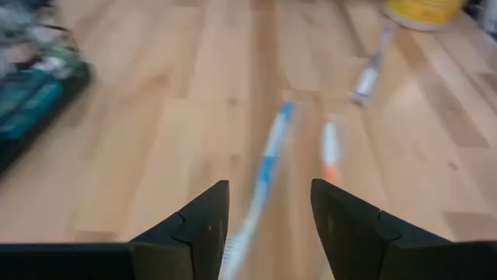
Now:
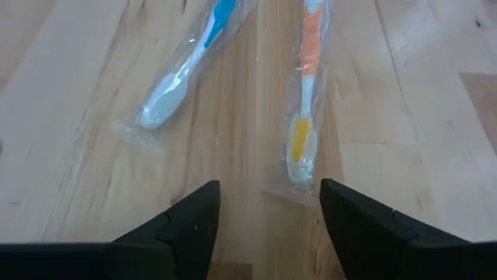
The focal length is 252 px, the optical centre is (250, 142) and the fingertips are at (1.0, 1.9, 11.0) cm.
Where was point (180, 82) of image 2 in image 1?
[244, 241]
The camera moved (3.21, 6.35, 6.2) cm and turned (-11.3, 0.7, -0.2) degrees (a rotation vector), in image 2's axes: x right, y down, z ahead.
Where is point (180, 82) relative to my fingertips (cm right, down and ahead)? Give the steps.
In image 1: (244, 241)
Lens distortion: small
Corrected for the turn = (244, 241) rotated by (11.3, -0.7, 0.2) degrees = (241, 187)
Parallax in y = 187 − 82 = 105 px
Pixels from centre = 187 − 142 = 45 px
Depth = (focal length × move down − pixels from centre × move ahead) ÷ parallax = (252 × 6.35 − 45 × 6.2) ÷ 105 = (1600.2 − 279) ÷ 105 = 1321.2 ÷ 105 = 12.6 cm
Right of the camera = (x − centre x) × depth ÷ focal length = (180 − 250) × 12.6 ÷ 252 = -3.5 cm
Down from the camera = (y − centre y) × depth ÷ focal length = (82 − 142) × 12.6 ÷ 252 = -3.0 cm
Offset = (right, down, depth) − fingertips = (-3.5, -3.0, 12.6) − (1.0, 1.9, 11.0) = (-4.5, -4.9, 1.6) cm
Between the fingers? no
